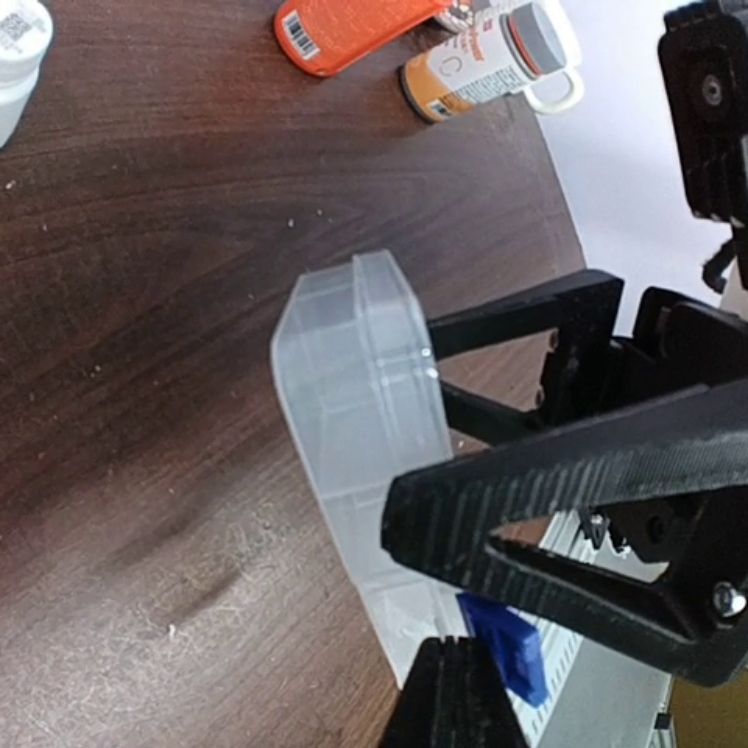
To have my jaws aim straight at the orange bottle seen at (326,35), which way in my camera view: up or down?
Up

From the jaws, how far left or right is the orange bottle seen at (326,35)?
Left 6.6 cm

How far forward of the tool tip is the orange bottle seen at (326,35), along the tool axis?
21.4 cm

